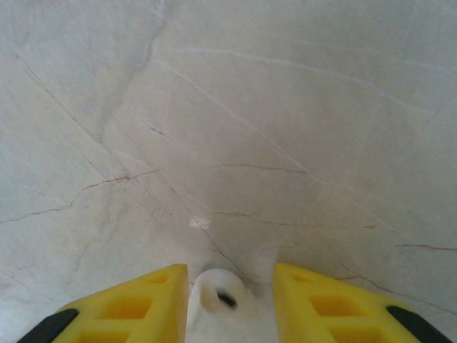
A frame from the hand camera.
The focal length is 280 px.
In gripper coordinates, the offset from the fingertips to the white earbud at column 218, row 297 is 4 mm to the left, 9 mm down and 0 mm forward.
